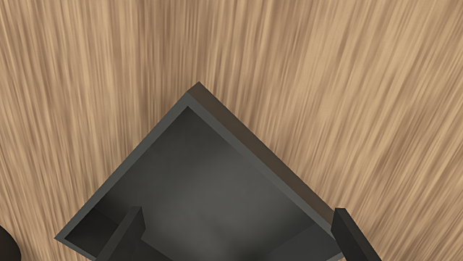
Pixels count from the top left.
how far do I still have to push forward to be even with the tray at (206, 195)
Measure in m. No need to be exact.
0.03m
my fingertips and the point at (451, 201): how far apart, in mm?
157mm
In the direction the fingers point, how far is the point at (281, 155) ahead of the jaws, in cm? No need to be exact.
3cm
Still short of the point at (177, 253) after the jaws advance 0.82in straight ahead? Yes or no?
yes
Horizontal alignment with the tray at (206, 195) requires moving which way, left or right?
left
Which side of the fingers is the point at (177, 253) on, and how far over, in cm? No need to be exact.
left 5cm
